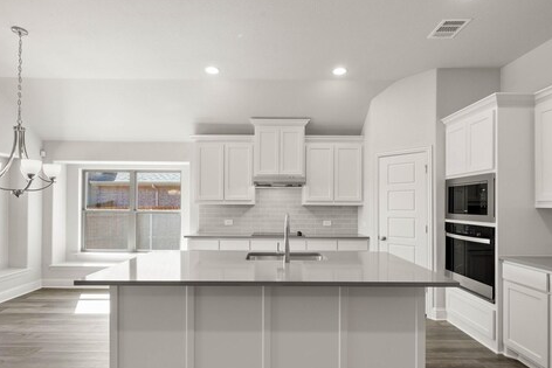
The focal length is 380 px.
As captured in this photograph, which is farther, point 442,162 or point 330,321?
point 442,162

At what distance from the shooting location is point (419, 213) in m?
4.54

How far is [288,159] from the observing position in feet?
18.5

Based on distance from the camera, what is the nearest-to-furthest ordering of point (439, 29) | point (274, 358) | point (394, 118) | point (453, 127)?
1. point (274, 358)
2. point (439, 29)
3. point (453, 127)
4. point (394, 118)

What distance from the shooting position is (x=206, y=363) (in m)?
2.48

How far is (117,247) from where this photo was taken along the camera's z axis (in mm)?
6526

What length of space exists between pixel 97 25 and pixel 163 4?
2.44 ft

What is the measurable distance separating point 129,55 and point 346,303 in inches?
129

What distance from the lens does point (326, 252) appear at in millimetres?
3379

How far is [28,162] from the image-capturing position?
10.3 ft

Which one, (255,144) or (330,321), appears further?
(255,144)

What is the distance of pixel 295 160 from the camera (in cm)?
563

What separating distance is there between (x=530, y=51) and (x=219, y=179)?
4.05m

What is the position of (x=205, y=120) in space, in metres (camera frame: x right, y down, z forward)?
(-1.06, -0.94, 5.79)

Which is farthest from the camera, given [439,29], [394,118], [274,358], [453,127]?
[394,118]

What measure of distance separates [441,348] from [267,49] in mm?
3311

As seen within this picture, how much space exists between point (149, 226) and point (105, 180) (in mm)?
1100

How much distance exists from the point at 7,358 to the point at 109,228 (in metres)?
3.45

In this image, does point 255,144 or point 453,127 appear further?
point 255,144

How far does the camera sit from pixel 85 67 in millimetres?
4357

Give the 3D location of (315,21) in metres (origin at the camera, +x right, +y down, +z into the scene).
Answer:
(0.33, -1.36, 3.29)

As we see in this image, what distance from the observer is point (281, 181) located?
564 centimetres

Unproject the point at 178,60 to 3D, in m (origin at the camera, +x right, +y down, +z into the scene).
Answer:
(-1.04, -1.32, 4.14)
